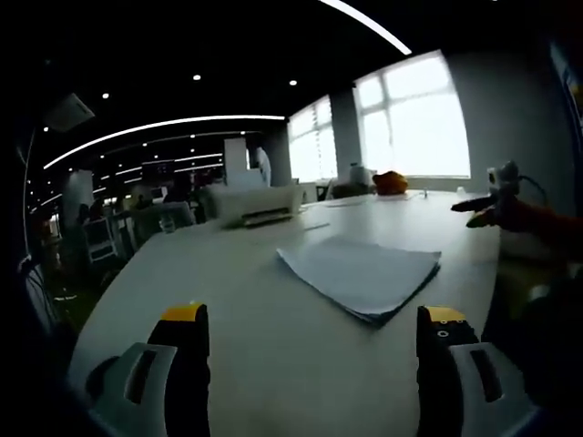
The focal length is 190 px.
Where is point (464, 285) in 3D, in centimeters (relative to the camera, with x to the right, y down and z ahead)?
(24.3, 10.4, 21.5)

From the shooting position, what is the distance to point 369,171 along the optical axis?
8.180ft

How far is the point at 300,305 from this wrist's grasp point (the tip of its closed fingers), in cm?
14.2

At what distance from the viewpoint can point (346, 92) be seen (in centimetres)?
286.8

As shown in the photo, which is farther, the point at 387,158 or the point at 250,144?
the point at 250,144

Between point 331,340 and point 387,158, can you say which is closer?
point 331,340

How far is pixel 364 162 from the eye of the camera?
2.973 metres

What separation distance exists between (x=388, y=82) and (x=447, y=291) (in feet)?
10.295

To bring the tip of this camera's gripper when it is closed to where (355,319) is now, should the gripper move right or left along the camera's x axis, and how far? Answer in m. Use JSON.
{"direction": "right", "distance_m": 0.059}

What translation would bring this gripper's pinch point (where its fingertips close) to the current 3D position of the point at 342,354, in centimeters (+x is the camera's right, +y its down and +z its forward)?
(3.6, 8.4, 2.9)

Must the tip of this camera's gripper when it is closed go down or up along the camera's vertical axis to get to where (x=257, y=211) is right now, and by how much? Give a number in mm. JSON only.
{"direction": "up", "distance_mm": 85}

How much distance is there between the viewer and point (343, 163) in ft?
10.887

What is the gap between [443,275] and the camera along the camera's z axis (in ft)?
0.849

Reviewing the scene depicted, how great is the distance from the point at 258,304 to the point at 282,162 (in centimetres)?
528.0

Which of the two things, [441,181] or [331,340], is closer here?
[331,340]

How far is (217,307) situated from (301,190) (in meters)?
0.762

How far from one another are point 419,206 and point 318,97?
3.590 metres

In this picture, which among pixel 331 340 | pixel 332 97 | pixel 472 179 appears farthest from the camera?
pixel 332 97

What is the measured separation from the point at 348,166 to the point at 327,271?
124.36 inches

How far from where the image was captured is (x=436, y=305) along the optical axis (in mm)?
194

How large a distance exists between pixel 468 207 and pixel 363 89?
10.473 feet

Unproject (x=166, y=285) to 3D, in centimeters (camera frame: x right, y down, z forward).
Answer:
(-29.1, 13.5, 29.3)

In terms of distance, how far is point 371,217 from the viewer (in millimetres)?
771

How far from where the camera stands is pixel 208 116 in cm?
325.5

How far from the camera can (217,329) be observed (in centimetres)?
19.5

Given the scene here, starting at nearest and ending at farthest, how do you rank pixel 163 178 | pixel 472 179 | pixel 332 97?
pixel 472 179 → pixel 163 178 → pixel 332 97

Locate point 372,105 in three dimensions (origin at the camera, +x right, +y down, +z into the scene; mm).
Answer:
(1017, -1840, 2597)
